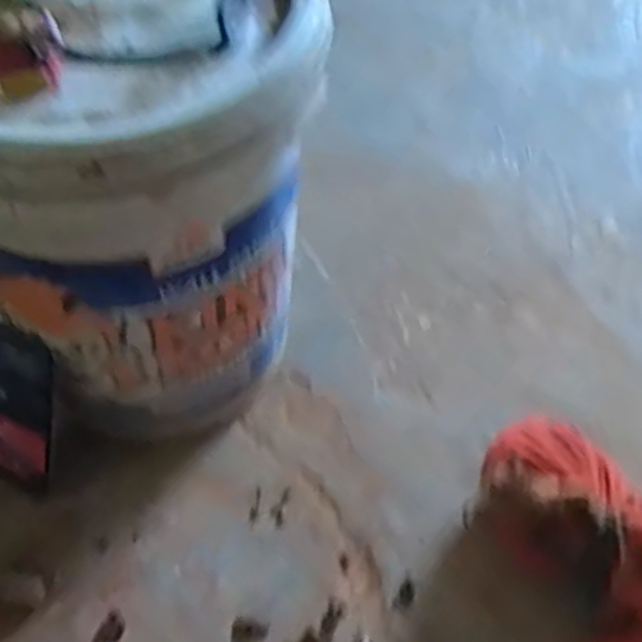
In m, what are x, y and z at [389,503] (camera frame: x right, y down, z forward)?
(0.057, 0.159, 0.698)

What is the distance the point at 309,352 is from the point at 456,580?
251mm

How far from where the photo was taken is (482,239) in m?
0.89

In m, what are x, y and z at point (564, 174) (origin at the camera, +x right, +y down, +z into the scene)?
(0.292, -0.181, 0.957)

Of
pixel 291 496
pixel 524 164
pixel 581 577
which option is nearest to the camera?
pixel 581 577

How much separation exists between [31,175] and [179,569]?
0.37m

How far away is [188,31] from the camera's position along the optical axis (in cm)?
51.3

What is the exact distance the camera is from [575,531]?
61.6 centimetres

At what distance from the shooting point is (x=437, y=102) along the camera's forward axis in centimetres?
102.9

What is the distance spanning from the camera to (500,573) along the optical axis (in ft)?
2.13

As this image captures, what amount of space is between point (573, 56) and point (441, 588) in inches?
30.37

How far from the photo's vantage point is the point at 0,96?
0.46 m

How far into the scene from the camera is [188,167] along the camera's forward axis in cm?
44.6

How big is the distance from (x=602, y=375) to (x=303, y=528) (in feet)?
1.06

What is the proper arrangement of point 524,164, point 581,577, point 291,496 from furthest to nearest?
point 524,164, point 291,496, point 581,577

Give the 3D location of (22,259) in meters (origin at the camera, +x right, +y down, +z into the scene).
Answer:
(-0.199, -0.042, 0.496)

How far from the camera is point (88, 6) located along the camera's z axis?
520mm

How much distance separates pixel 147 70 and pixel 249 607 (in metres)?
0.42

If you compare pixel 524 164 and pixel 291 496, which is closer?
pixel 291 496

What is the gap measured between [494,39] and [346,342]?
1.911 feet

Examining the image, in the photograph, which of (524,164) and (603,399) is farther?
(524,164)

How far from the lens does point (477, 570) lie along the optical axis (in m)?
0.66
